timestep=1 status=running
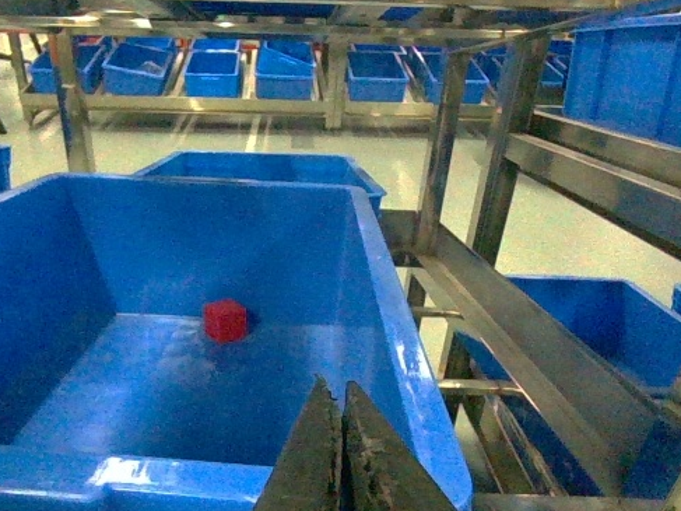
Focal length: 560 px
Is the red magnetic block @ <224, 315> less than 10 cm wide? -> Yes.
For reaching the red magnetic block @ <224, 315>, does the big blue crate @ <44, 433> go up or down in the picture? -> up
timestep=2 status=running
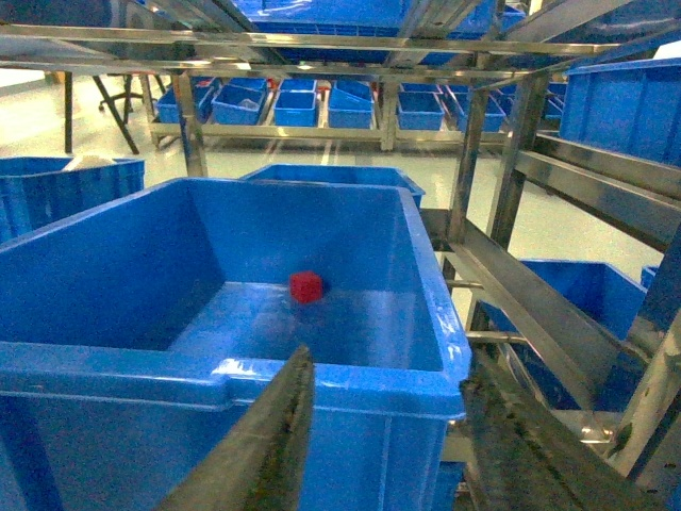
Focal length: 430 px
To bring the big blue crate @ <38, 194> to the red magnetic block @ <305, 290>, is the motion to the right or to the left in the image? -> right
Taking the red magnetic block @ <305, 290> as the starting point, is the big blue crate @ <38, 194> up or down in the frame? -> up
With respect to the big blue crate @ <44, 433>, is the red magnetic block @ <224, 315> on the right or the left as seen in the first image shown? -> right
